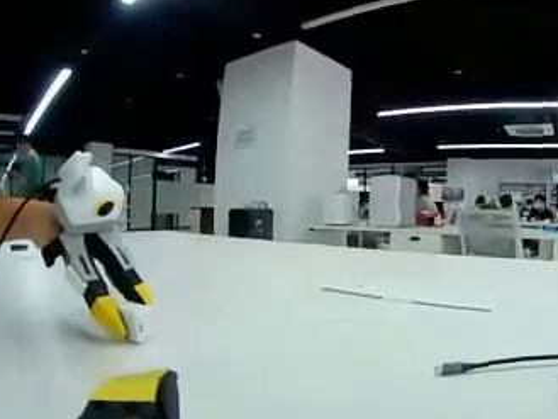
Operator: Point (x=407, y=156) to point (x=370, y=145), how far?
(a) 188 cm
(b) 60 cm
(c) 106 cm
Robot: (b) 60 cm
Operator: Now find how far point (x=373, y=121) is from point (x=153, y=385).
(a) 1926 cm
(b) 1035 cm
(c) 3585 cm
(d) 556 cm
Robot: (d) 556 cm
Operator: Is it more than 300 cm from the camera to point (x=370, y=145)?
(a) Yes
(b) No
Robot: (a) Yes
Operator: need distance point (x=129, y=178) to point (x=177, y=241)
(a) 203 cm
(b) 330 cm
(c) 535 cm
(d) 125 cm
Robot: (c) 535 cm
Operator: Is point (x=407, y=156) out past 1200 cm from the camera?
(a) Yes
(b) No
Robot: (b) No
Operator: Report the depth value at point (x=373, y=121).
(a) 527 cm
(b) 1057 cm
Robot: (a) 527 cm
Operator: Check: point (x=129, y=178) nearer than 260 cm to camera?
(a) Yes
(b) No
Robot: (b) No
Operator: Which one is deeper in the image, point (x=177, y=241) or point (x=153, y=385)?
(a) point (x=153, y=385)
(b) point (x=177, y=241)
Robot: (b) point (x=177, y=241)
